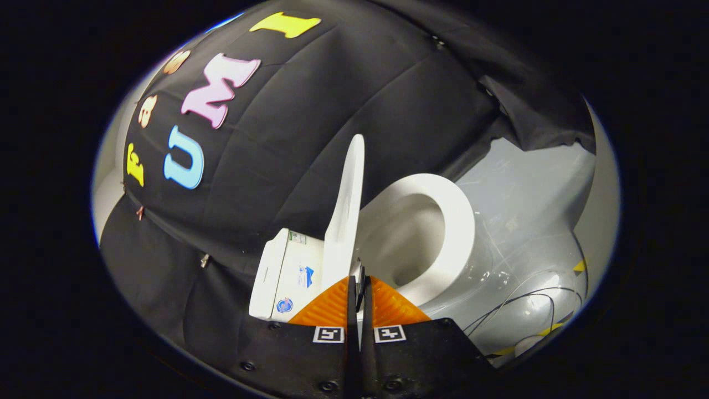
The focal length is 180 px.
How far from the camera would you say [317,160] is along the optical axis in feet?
2.286

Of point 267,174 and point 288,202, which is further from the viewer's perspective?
point 288,202

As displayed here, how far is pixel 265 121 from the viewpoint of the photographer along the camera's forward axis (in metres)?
0.551

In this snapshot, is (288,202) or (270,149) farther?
(288,202)

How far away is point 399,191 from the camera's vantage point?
0.465 m

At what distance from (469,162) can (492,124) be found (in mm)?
293

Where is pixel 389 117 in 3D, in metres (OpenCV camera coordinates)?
(0.116, -0.394, 0.611)

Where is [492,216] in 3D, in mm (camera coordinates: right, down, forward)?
(560, 46, 610)

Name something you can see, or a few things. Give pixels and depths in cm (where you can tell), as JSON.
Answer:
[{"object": "pale label", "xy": [297, 238], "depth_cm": 58.2}, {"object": "round blue sticker", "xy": [284, 305], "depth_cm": 39.6}, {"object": "upright toilet lid", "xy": [347, 210]}]

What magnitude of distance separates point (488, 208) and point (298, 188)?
840 millimetres

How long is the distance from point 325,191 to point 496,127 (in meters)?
0.975

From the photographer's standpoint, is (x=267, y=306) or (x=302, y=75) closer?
(x=267, y=306)

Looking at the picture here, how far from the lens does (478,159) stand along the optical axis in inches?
30.75

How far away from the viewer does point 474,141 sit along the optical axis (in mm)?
711

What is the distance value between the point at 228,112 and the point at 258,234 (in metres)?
0.735

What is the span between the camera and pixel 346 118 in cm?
59.9

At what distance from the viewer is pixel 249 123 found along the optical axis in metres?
0.542

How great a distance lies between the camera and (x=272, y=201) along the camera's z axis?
30.99 inches
